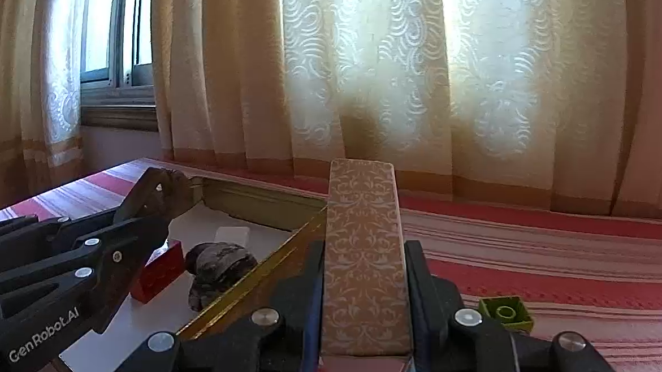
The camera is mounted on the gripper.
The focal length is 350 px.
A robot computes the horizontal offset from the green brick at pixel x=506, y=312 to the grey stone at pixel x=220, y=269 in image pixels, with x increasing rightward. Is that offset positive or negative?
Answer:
Negative
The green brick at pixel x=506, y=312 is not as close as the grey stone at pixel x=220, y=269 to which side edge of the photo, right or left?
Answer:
Left
